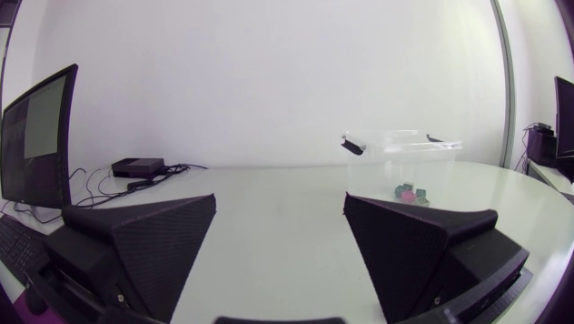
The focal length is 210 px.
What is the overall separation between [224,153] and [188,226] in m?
0.758

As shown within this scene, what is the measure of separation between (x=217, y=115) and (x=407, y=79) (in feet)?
2.647

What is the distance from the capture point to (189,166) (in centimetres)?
81.7

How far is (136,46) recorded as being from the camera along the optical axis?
0.650 meters

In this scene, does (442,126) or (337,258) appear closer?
(337,258)

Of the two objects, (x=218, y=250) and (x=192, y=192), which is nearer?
(x=218, y=250)

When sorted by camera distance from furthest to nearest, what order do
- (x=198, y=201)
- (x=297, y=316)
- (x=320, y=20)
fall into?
1. (x=320, y=20)
2. (x=297, y=316)
3. (x=198, y=201)

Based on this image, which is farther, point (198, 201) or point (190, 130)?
point (190, 130)

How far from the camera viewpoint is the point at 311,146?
0.797m

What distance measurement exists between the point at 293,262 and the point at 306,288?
2.50 inches

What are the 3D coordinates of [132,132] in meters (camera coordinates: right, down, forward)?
(-0.731, -0.126, 0.767)

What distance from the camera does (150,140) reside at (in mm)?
781

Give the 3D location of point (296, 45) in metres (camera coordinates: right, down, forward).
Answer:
(0.039, -0.432, 0.685)

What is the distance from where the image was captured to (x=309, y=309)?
0.222 m

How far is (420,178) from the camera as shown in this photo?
0.381 metres

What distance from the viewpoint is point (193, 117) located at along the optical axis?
757mm

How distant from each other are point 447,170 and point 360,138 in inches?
9.71

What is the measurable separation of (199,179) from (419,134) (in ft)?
2.421

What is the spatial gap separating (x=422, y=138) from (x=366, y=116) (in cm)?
29.3

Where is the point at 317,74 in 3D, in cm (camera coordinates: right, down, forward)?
(11.7, -32.7, 71.7)

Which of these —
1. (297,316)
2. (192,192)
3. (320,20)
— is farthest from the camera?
(320,20)

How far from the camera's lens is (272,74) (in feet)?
2.349

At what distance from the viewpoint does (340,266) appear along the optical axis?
0.987ft
